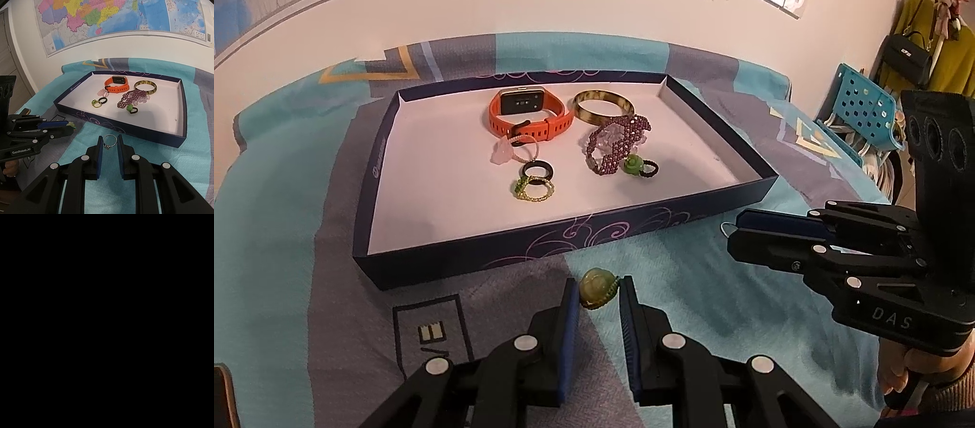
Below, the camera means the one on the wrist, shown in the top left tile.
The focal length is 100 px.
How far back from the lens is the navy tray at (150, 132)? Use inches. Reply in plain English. From the viewpoint of this photo, the navy tray at (150, 132) is 5.1 inches away.
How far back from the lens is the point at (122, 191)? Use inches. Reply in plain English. From the viewpoint of this photo, the point at (122, 191) is 3.8 inches away.
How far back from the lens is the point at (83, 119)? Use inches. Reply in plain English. From the viewpoint of this photo, the point at (83, 119) is 8.1 inches away.
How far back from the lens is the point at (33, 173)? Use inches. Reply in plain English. From the viewpoint of this photo, the point at (33, 173) is 5.0 inches away.
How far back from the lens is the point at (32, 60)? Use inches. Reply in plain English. From the viewpoint of this photo, the point at (32, 60) is 30.1 inches away.
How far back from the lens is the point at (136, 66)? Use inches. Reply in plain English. From the viewpoint of this photo, the point at (136, 66) is 13.6 inches away.
